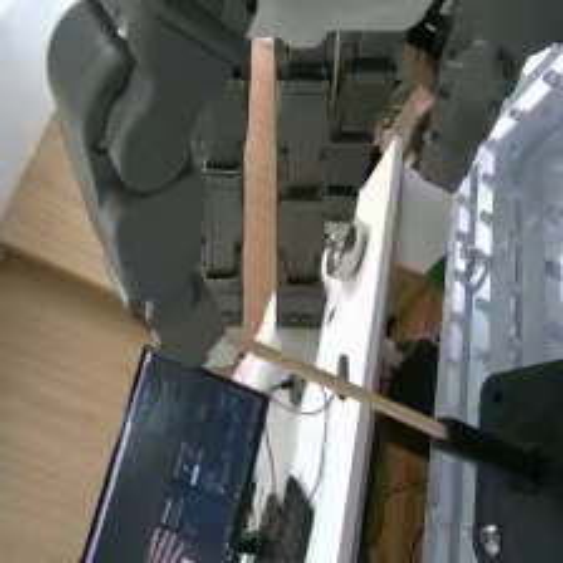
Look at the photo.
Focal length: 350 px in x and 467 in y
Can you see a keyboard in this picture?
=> Yes
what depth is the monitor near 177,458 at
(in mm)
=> 787
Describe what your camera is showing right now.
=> A tilted view of a workspace with a lit monitor and dark keyboard by a white desk, a grey robot-like structure at the top left, long wooden strips, and a clear ridged plastic object on the right.
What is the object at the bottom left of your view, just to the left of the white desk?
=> A computer monitor
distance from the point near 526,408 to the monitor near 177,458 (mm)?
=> 771
